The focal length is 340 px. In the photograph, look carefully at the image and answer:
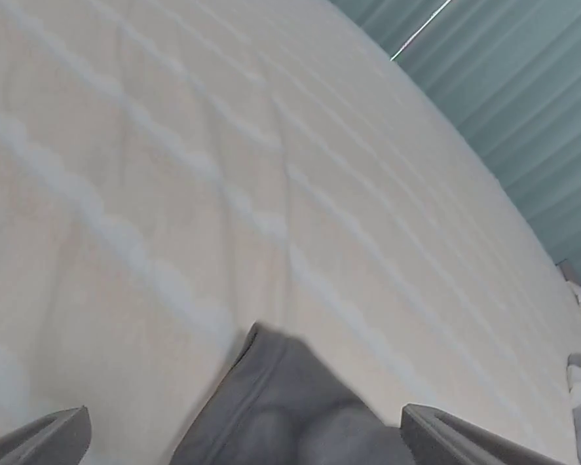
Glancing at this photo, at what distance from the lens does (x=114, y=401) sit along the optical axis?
10.5 cm

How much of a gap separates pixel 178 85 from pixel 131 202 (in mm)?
128

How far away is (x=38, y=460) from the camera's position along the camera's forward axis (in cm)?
5.5

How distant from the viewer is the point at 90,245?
0.429 feet

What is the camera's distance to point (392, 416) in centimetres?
19.7

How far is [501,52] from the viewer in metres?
1.167

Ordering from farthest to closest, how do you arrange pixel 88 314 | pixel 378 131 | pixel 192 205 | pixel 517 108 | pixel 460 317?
pixel 517 108
pixel 378 131
pixel 460 317
pixel 192 205
pixel 88 314

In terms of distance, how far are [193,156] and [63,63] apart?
10.8cm

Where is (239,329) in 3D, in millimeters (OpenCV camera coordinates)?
(-24, 47, 158)

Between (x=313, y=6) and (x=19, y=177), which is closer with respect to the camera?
(x=19, y=177)

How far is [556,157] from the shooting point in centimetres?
126.3

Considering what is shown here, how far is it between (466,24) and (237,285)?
59.18 inches

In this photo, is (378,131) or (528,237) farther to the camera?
(528,237)

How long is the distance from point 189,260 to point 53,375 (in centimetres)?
8.2

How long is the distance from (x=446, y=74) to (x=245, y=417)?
60.02 inches

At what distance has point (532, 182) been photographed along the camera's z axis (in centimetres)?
134.6

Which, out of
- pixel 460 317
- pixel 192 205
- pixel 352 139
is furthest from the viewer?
pixel 352 139

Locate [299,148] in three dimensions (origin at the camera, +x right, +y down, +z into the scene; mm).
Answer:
(9, -73, 297)

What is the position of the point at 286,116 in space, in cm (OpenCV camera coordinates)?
(-0.2, -11.1, 31.8)

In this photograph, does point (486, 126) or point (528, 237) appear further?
point (486, 126)

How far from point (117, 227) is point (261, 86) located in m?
0.231

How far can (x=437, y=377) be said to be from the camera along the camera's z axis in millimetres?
252

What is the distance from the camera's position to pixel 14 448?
0.169 feet
